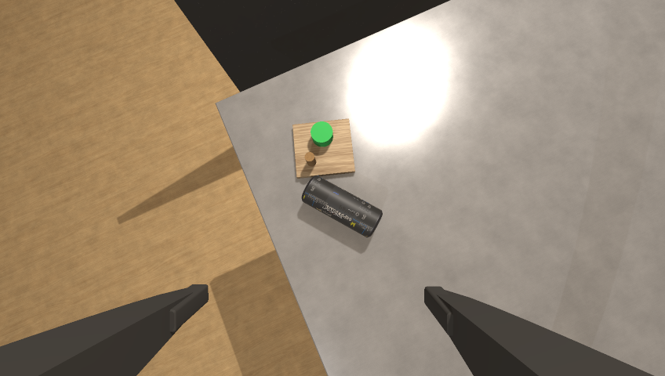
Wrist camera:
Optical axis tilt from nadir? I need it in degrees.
about 10°
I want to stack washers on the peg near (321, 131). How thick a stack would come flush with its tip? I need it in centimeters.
about 2.5cm
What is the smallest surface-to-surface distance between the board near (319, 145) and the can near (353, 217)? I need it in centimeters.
about 0.8cm
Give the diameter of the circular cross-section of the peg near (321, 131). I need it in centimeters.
about 3.9cm
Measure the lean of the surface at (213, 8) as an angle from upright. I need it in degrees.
about 0°
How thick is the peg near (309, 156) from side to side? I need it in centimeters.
about 1.7cm
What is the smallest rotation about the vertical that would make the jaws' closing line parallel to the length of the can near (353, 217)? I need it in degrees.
about 29°
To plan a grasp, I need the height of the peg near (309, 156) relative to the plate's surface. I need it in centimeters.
about 3.4cm
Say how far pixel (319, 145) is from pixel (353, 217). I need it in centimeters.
about 14.9cm
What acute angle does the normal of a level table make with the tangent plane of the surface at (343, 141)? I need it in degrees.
about 90°
